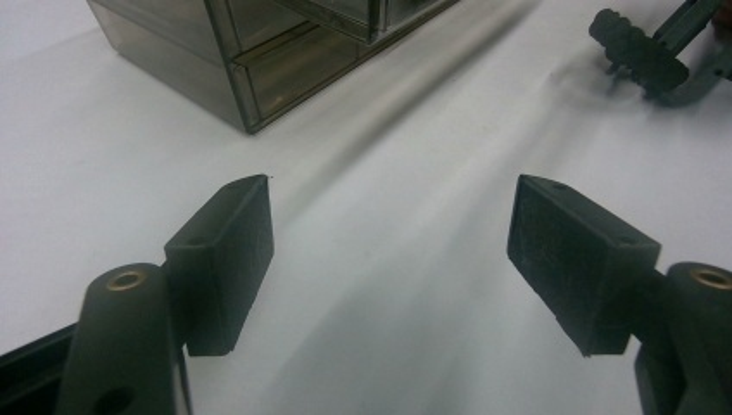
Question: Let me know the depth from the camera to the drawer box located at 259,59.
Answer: 15.9 centimetres.

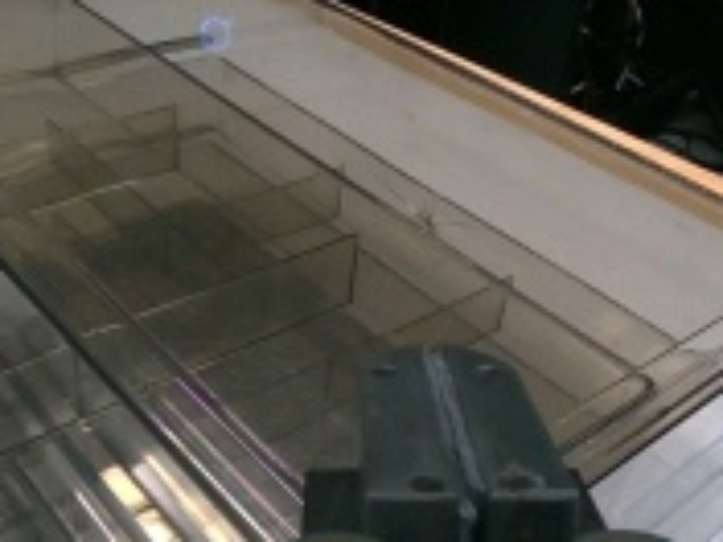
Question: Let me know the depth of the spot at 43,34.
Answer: 28.0 centimetres.

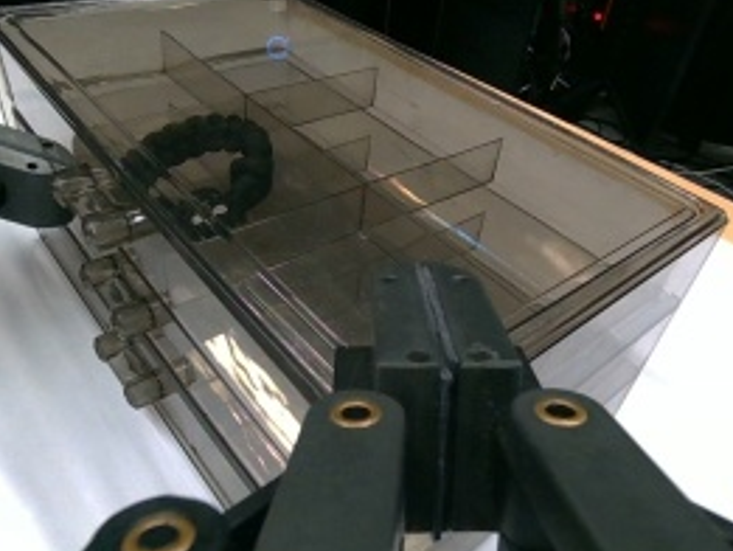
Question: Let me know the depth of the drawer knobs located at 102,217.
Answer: 17.0 centimetres.

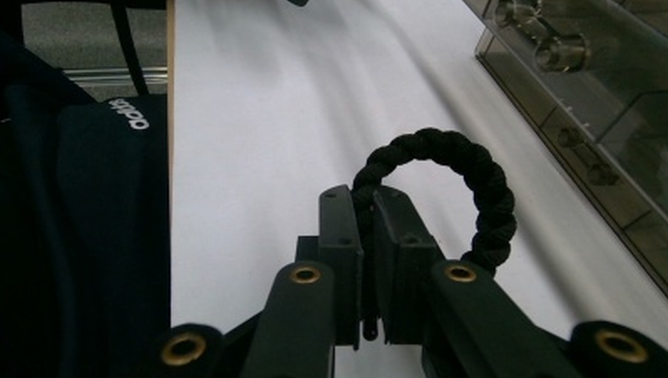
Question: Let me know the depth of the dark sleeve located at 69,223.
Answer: 19.5 centimetres.

